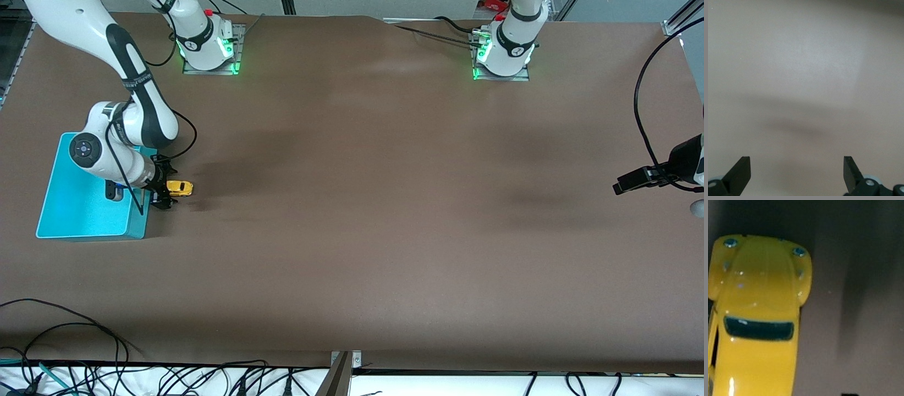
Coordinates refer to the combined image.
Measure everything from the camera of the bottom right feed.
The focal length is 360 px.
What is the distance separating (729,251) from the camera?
0.155m

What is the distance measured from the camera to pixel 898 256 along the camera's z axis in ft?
0.647

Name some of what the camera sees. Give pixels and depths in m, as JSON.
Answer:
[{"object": "yellow beetle car", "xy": [750, 342], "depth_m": 0.141}]

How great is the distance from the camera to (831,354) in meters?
0.200

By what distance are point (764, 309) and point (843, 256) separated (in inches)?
2.53

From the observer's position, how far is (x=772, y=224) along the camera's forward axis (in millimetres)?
177

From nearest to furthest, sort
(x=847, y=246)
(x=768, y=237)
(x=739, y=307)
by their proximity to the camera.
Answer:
(x=739, y=307) < (x=768, y=237) < (x=847, y=246)

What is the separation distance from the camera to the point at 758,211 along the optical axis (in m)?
0.174

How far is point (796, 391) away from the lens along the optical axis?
20.0 cm

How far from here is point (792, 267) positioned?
0.512 feet

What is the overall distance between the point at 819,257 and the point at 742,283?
5.5 centimetres

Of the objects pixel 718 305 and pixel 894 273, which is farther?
pixel 894 273

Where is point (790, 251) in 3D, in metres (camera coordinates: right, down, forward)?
(-0.007, -0.021, 0.161)

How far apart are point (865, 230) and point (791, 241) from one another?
40mm

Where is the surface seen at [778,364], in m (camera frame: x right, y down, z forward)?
(-0.011, 0.026, 0.146)

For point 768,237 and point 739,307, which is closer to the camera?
point 739,307

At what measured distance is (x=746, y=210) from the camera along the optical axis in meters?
0.172
